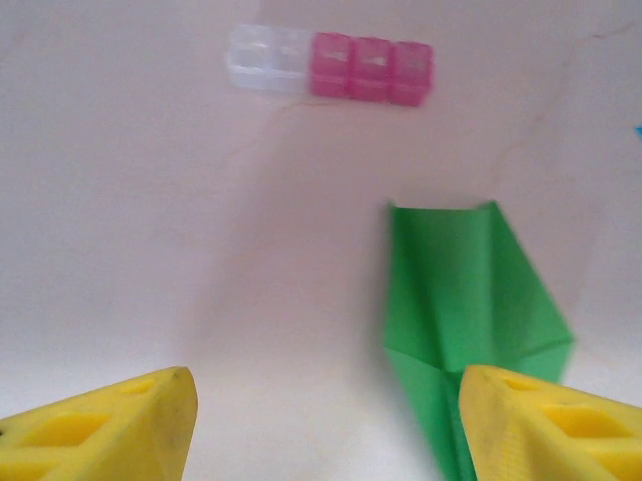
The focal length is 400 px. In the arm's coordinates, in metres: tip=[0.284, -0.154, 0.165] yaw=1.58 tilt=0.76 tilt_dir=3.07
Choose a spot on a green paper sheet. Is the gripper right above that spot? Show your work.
Green paper sheet: at (468, 301)
Spot straight below the gripper: (310, 374)
Error right in the image ≈ 0.091 m
Error up in the image ≈ 0.040 m
Image right, in the arm's axes = (cos(yaw), sin(yaw)) = (cos(1.58), sin(1.58)) = (-0.009, 1.000)
Image up, in the arm's axes = (-sin(yaw), cos(yaw)) = (-1.000, -0.009)
Move = error right × image right + error up × image up = 0.091 × (-0.009, 1.000) + 0.040 × (-1.000, -0.009) = (-0.041, 0.091) m
New position = tip + move = (0.284, -0.154) + (-0.041, 0.091) = (0.243, -0.063) m
Length of the move = √((-0.041)² + 0.091²) = 0.100 m
Lined up (within 0.02 m)? 0.100 ≥ 0.02, so no
